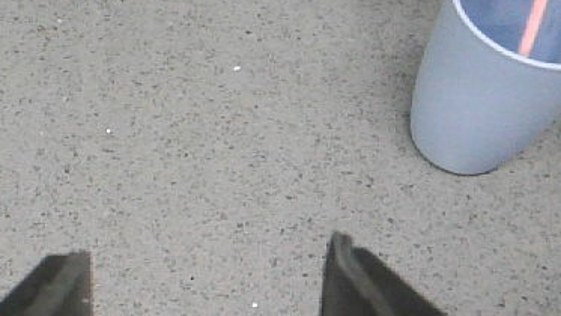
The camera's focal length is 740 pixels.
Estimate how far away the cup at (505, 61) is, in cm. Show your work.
True size: about 7.3 cm
Opposite edges: (443, 3), (560, 112)
Size in pixels = sqrt((560 - 443)^2 + (112 - 3)^2) = 160 px
Depth = focal length * true size / size in pixels = 740 * 7.3 / 160 = 33.8 cm
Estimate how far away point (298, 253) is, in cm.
36.8
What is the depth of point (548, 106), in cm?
33.4
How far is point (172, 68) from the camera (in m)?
0.43
